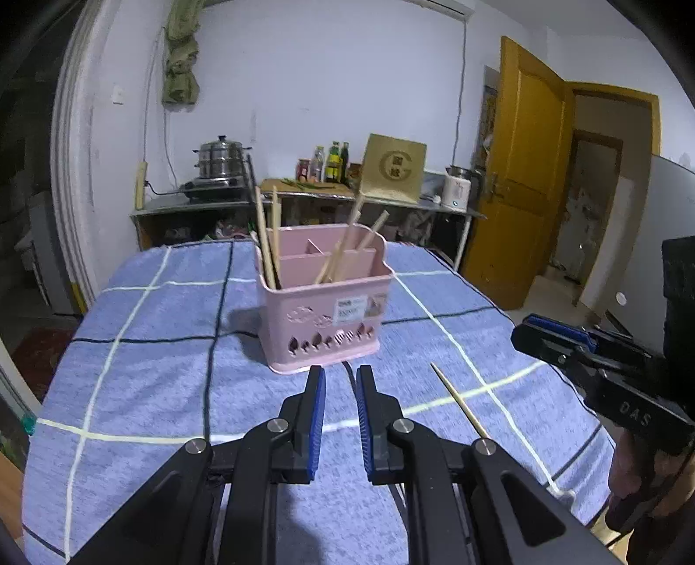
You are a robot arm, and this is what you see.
Depth to pixel (554,406), please. Tell me briefly. Somewhere near 0.9 feet.
Verify: pixel (499,394) has smaller depth from the camera than pixel (530,232). Yes or no? Yes.
Tell me how far into the scene pixel (551,257) sits, measured from the camera. Tell me briefly. Estimated at 9.2 feet.
Give the depth of pixel (373,522) relative to the camera. Tell me briefly. 0.5 feet.
Estimate depth: pixel (489,134). Tell me briefly. The depth is 4.3 feet.
Where along the depth axis is pixel (442,178), counting from the camera? Tell me briefly. 4.7 feet or so.
how far apart pixel (373,522) and pixel (499,394)
Tell me briefly. Just about 0.7 feet.
Please determine how far apart pixel (489,134) and pixel (551,257) are. Tell me briefly. Straight line: 7.9 feet.
